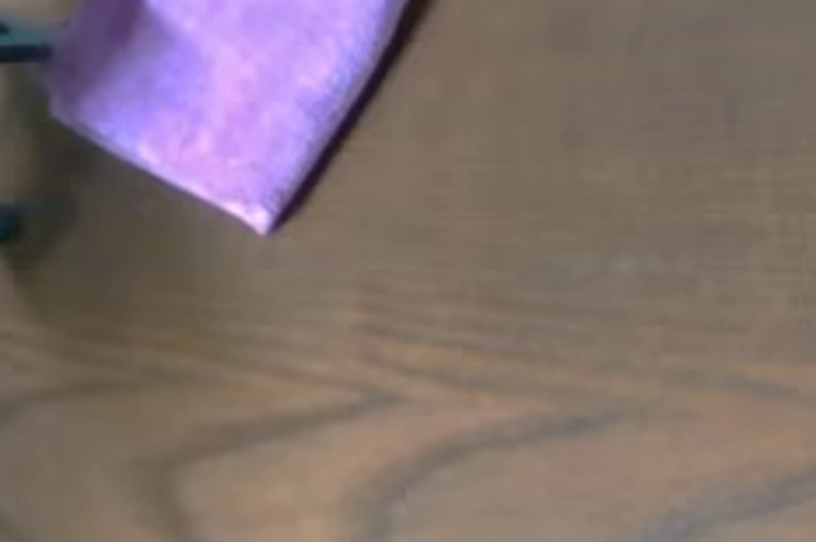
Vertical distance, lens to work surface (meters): 0.324
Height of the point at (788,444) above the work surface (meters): 0.000
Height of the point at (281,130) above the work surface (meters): 0.027
